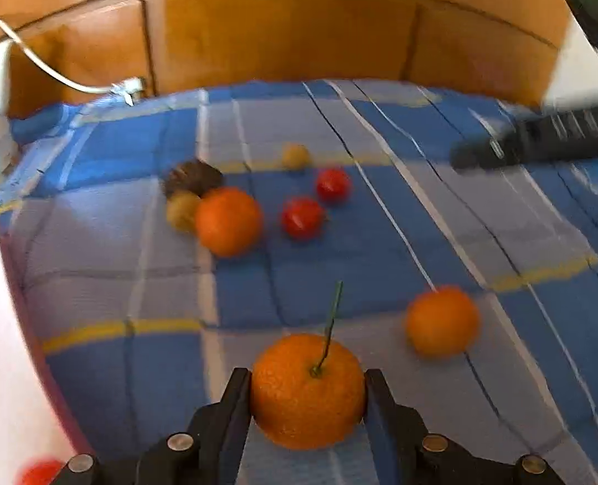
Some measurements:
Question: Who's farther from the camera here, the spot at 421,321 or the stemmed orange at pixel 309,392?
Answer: spot at 421,321

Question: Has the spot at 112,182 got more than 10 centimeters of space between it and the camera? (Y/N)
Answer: Y.

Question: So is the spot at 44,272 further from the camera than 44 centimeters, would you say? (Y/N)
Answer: N.

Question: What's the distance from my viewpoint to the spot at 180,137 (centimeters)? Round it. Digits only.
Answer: 31

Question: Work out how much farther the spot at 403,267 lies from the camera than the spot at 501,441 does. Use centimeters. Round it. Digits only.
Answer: 9

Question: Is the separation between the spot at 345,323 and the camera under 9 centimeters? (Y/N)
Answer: N.

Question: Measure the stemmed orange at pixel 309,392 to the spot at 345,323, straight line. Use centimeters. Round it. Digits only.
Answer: 9

